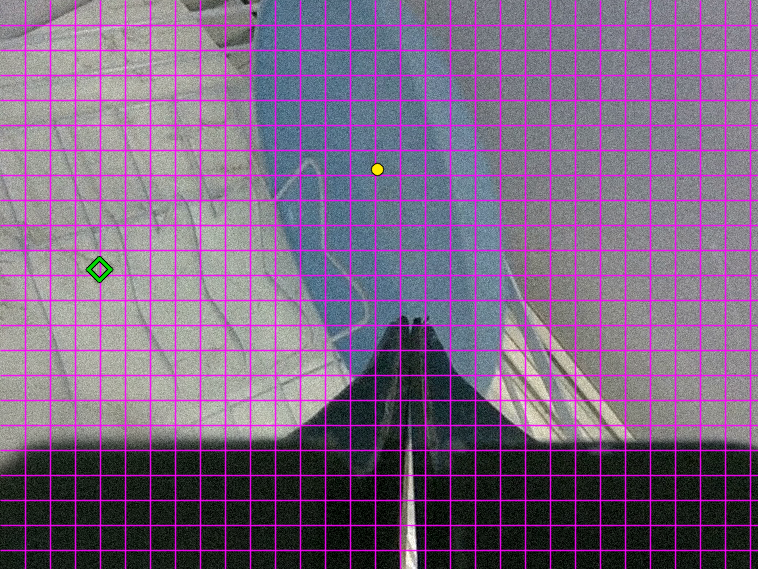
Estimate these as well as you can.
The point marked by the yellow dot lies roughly 0.112 m from the fingertips.
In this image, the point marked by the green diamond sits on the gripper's left.
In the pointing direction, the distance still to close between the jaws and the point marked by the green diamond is 0.110 m.
